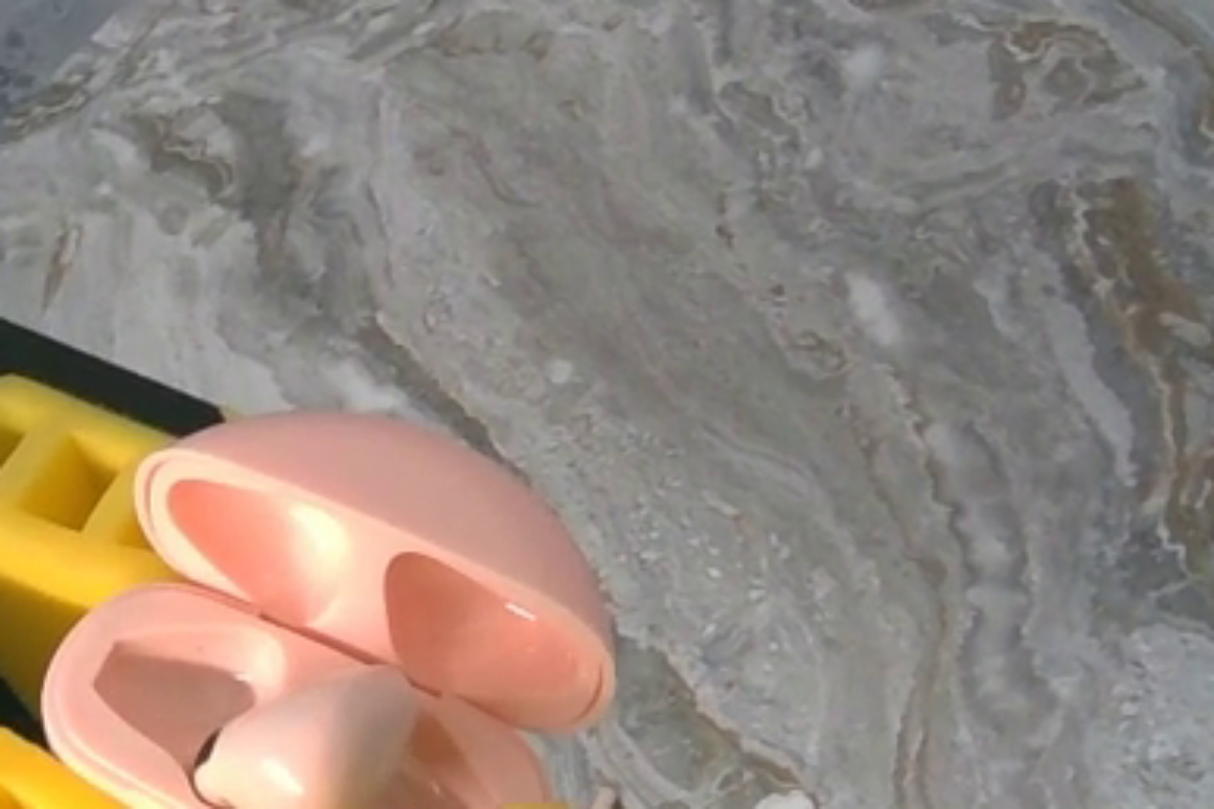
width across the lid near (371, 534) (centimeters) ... 2.2
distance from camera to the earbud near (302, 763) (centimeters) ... 10.2
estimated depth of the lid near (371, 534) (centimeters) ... 10.5
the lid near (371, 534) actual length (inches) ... 1.6
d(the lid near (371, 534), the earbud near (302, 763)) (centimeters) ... 2.0
